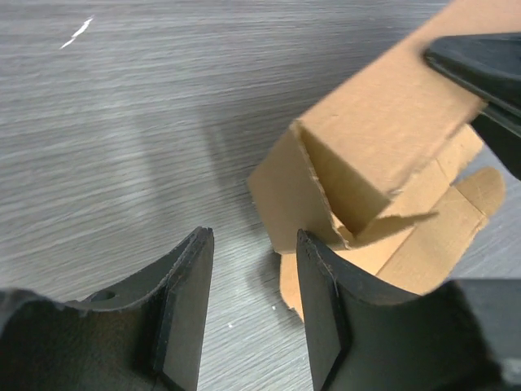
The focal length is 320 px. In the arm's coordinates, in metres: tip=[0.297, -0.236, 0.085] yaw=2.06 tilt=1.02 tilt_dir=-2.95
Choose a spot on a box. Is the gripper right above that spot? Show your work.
Box: pixel (361, 171)
Where the gripper would land: (209, 231)
Offset right in the picture ~ 0.022 m
Offset up in the picture ~ 0.026 m
Picture right, in the arm's axes = (cos(yaw), sin(yaw)) = (cos(2.06), sin(2.06)) = (-0.470, 0.883)
Picture up, in the arm's axes = (-sin(yaw), cos(yaw)) = (-0.883, -0.470)
Move = offset right * picture right + offset up * picture up = 0.022 * (-0.470, 0.883) + 0.026 * (-0.883, -0.470) = (-0.033, 0.007) m
Target = tip + move = (0.297, -0.236) + (-0.033, 0.007) = (0.264, -0.229) m
Length of the move = sqrt((-0.033)**2 + 0.007**2) = 0.034 m
Lined up (within 0.02 m)? 0.034 >= 0.02, so no
